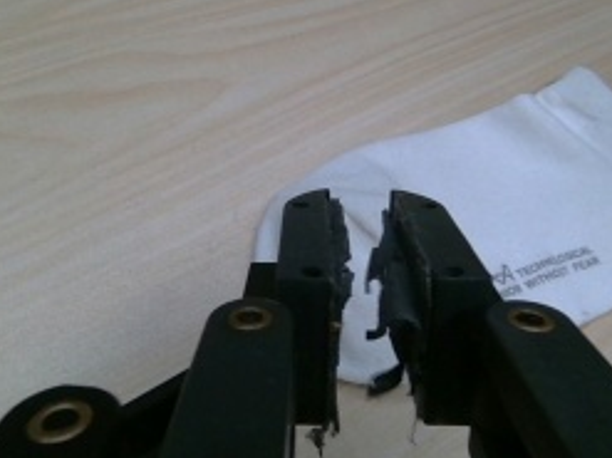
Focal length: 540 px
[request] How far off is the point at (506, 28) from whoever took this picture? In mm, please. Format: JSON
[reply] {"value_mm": 231}
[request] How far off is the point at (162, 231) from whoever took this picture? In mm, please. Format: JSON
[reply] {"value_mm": 158}
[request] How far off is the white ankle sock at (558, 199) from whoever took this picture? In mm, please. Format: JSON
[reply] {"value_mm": 185}
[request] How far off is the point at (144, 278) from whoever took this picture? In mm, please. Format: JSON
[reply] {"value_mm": 151}
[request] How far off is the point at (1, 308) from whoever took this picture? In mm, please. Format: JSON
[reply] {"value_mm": 141}
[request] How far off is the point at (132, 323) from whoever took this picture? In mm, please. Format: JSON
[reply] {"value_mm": 144}
